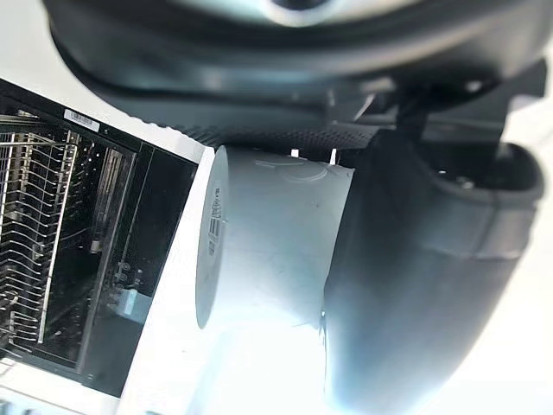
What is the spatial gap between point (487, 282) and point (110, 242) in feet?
1.91

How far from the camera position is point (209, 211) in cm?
10.5

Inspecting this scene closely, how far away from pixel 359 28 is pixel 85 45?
50mm

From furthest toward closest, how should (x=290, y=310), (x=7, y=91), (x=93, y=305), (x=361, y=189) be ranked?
(x=93, y=305)
(x=7, y=91)
(x=290, y=310)
(x=361, y=189)

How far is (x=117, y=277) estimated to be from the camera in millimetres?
526

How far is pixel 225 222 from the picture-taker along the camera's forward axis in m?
0.09

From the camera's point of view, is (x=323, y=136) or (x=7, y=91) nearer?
(x=323, y=136)

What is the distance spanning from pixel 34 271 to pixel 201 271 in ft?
2.16

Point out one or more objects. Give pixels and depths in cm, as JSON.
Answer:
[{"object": "cup", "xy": [269, 243], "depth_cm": 8.4}]

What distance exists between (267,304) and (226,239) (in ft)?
0.08

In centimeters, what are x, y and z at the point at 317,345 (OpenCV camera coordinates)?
(0.9, 4.0, 8.3)

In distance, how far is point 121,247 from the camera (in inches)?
19.90

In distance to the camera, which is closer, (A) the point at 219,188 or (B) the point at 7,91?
(A) the point at 219,188

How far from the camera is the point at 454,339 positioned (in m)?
0.06

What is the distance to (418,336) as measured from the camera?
57 mm

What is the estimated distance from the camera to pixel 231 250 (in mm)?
84

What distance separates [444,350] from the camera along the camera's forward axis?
0.193 ft

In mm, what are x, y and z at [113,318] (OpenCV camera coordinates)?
(-371, 209, 553)
